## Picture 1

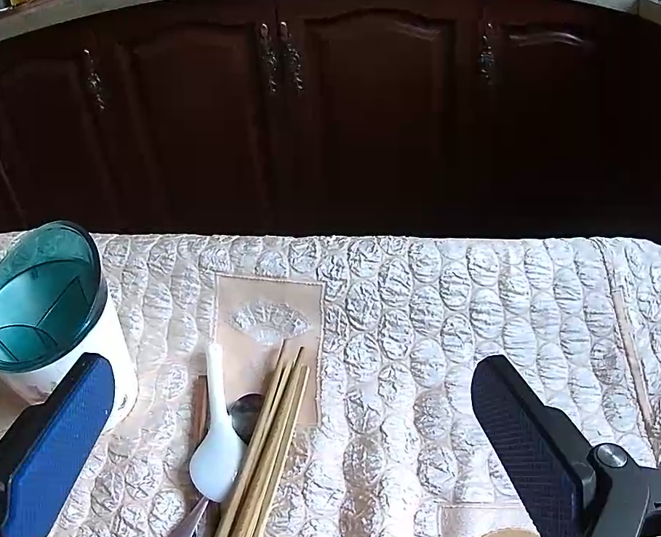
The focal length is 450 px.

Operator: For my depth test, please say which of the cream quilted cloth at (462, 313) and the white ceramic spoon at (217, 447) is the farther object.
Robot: cream quilted cloth
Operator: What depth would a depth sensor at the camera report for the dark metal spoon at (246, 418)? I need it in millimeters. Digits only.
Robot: 338
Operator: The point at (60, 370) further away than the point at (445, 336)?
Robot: nope
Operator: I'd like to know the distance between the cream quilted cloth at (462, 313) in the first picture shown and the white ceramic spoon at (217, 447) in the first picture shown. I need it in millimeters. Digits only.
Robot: 236
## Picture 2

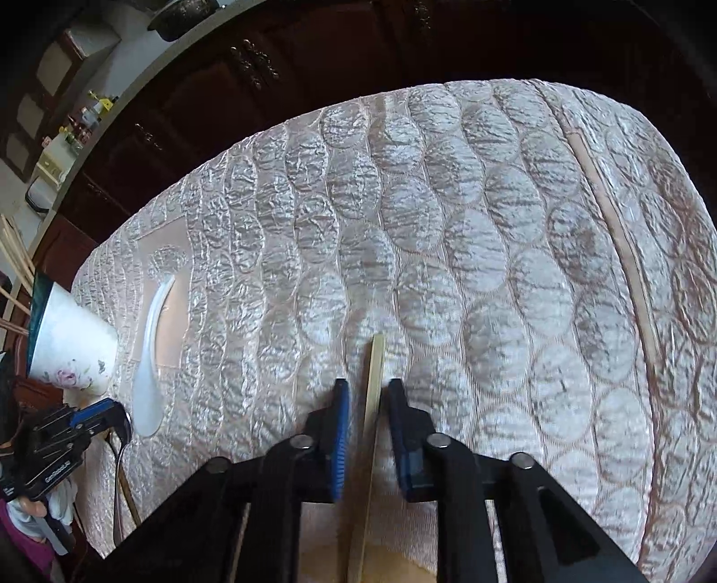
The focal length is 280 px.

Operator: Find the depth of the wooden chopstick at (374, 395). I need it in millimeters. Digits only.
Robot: 123
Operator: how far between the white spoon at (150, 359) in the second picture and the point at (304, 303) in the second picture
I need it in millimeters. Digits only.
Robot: 155
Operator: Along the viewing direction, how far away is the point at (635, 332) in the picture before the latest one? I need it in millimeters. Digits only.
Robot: 354
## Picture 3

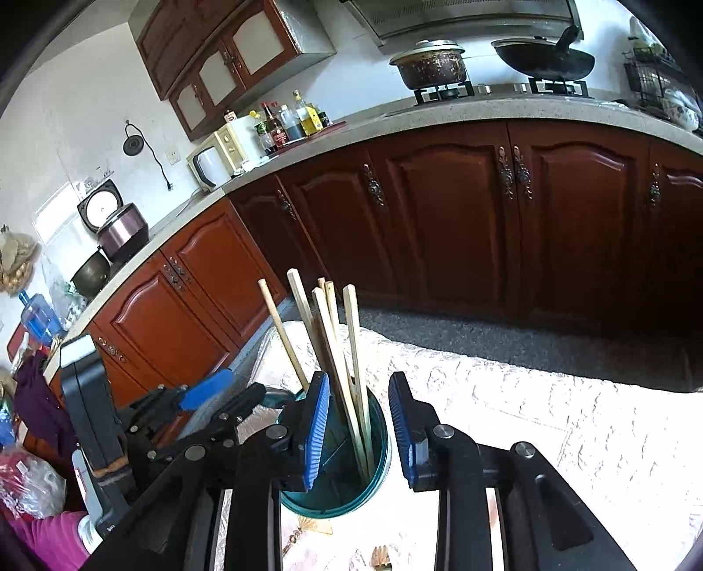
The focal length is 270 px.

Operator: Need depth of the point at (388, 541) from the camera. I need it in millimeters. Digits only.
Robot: 213
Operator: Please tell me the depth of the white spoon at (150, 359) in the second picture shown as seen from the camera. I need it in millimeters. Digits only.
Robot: 182
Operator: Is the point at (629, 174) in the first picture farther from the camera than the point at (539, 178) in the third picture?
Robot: yep
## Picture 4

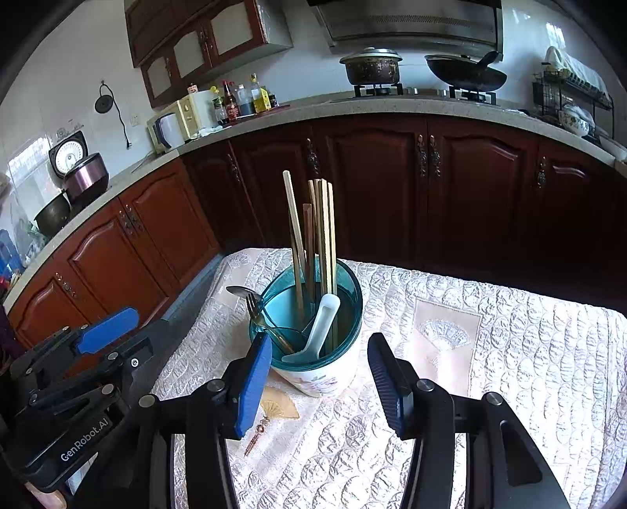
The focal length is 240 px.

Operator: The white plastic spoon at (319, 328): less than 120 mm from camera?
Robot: nope
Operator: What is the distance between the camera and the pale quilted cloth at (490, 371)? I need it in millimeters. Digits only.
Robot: 248
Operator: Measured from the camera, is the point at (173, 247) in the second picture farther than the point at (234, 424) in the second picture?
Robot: yep
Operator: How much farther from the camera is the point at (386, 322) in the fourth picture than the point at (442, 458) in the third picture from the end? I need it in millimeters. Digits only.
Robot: 266
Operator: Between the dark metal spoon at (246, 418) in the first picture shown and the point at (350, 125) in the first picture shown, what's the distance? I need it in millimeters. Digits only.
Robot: 735
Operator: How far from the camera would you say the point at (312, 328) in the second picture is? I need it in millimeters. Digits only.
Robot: 148
